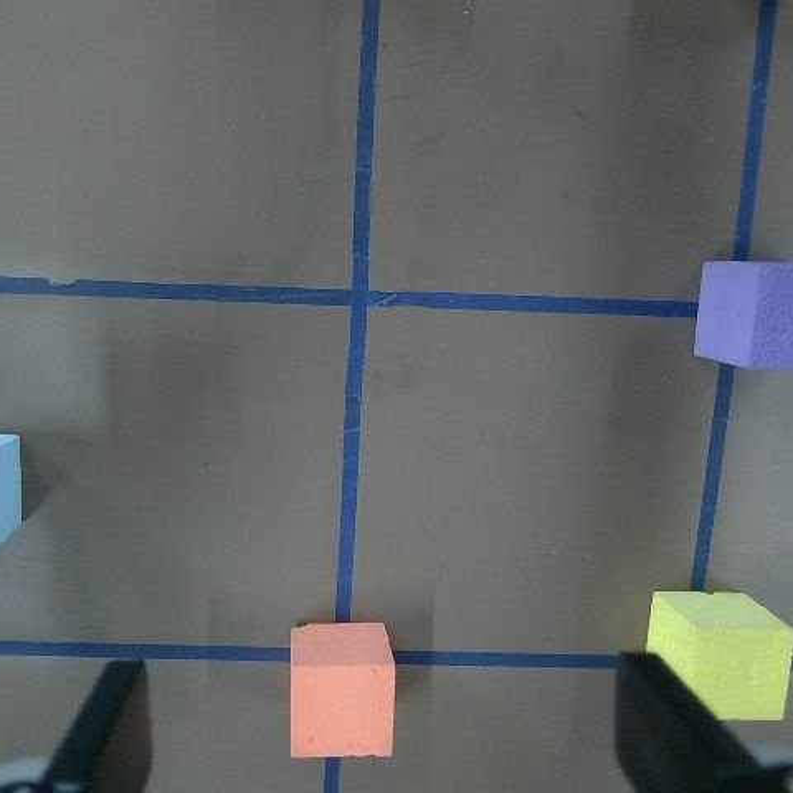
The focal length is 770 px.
Q1. gap between jaw tips and the block at (341, 661), in centimeters? Leave out the unit.
A1. 31.9

